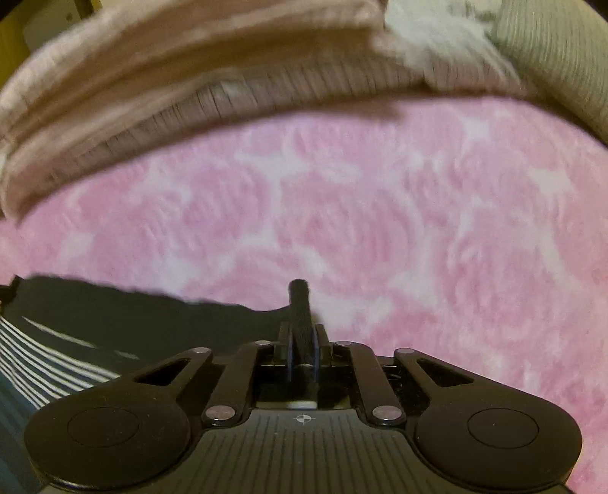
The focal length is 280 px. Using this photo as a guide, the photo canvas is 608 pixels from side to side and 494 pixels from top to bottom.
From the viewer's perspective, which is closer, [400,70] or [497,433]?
[497,433]

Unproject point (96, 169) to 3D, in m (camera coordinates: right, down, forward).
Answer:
(-0.328, -0.159, 0.362)

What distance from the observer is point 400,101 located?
1.050 feet

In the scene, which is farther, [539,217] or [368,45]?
[368,45]

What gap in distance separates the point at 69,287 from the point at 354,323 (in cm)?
30.2

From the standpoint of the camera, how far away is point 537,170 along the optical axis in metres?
0.230

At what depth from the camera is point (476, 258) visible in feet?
0.643

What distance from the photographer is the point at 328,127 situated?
309 millimetres

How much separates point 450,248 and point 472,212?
0.050 metres

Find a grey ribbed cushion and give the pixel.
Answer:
[554, 50]

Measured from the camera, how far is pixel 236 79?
0.962 feet

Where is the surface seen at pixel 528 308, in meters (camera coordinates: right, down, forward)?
(0.175, 0.031, 0.165)

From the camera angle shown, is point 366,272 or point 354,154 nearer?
point 366,272

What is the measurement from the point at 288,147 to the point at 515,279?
0.855 feet

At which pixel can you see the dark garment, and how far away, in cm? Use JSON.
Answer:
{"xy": [125, 323], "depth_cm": 19.5}

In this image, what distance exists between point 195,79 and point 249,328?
1.013ft

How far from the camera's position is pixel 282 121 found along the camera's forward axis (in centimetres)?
33.0

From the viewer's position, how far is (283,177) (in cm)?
27.5

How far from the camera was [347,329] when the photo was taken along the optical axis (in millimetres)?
186
